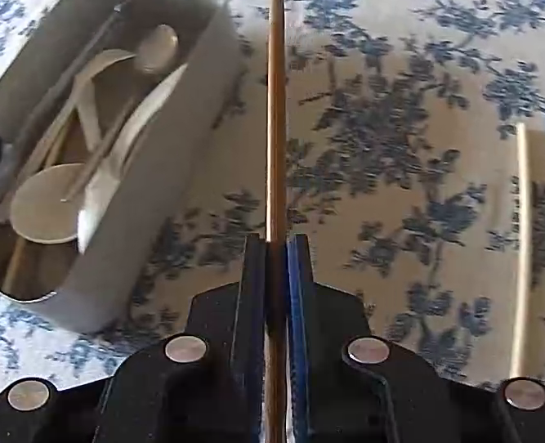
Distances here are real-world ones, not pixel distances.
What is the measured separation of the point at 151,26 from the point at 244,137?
4.59 inches

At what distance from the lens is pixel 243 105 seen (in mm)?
291

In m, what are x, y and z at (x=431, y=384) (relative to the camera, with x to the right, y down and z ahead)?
(0.025, 0.027, 0.076)

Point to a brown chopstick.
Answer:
[276,82]

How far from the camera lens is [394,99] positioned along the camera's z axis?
10.82 inches

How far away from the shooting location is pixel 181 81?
23.7 cm

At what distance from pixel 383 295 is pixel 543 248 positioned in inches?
3.27

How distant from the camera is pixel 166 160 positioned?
9.72 inches

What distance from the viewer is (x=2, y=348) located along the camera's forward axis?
24.7 centimetres

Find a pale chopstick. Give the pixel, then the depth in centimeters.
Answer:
(524, 247), 22.2 centimeters

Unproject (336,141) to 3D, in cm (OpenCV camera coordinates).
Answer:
(3.5, -4.3, 27.0)

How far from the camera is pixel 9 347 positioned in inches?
9.72

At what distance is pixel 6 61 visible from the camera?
35.3 centimetres

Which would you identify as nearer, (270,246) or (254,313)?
(254,313)

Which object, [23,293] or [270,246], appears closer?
[270,246]

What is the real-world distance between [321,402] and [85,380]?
19.2cm

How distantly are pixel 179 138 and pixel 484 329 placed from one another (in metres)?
0.176

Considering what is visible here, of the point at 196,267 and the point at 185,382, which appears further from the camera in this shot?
the point at 196,267

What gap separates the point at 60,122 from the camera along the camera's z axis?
0.960 ft
